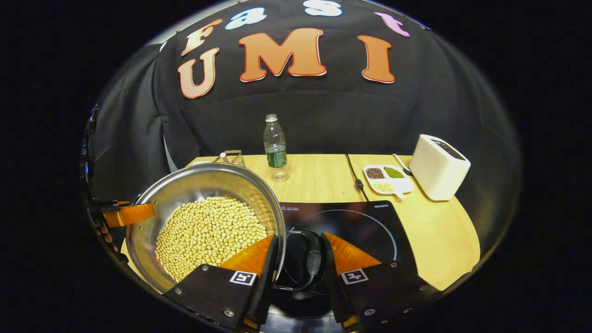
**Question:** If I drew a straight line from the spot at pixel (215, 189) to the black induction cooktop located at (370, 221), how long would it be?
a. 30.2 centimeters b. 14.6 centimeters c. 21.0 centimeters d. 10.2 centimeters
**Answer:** a

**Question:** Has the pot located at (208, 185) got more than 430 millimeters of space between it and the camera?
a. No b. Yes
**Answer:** a

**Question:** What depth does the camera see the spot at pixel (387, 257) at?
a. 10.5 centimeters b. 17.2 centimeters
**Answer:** b

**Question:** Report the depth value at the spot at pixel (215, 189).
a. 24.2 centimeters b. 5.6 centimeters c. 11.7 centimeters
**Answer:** a

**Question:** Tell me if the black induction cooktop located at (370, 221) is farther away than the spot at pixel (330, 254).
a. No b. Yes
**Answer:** b

